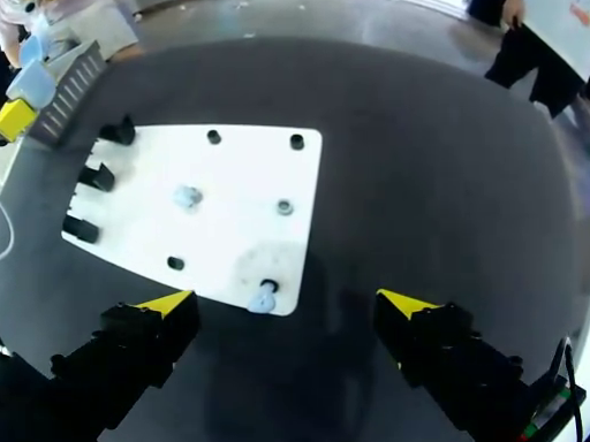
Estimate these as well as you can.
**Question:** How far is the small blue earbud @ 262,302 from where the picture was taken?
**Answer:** About 14.1cm.

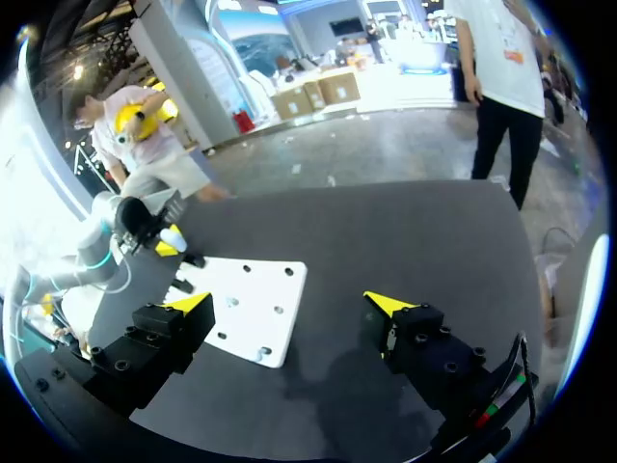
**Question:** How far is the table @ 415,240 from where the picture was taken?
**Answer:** About 26.1cm.

